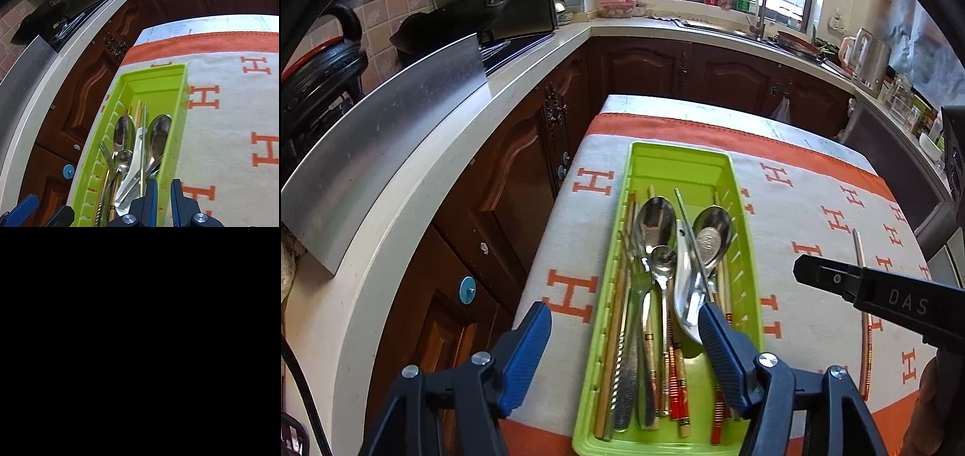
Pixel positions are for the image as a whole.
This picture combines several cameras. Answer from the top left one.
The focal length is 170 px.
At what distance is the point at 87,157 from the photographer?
22.3 cm

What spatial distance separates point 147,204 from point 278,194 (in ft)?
0.494

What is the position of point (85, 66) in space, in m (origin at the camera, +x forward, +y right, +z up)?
(0.477, -0.156, 0.138)

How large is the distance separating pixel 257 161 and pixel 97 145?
0.689ft

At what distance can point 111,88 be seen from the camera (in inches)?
14.70

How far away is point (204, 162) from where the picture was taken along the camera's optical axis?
18.9 centimetres

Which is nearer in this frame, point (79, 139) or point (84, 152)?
point (84, 152)

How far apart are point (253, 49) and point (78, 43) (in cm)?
41.3

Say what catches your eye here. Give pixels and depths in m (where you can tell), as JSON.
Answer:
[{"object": "lime green utensil tray", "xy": [178, 96]}, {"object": "cloth", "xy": [268, 118], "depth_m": 0.177}, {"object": "metal chopstick", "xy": [143, 147], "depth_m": 0.218}]

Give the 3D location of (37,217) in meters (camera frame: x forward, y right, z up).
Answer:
(0.297, -0.248, -0.222)

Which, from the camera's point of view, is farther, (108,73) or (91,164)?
(108,73)

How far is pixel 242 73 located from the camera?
23.4cm

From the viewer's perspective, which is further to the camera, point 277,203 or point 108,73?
point 108,73

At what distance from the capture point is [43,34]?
564mm

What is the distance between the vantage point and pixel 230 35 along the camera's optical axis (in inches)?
11.78

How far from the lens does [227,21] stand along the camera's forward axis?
1.118 ft

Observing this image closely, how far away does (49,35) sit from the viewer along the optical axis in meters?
0.588

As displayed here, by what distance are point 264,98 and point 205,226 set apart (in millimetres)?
209
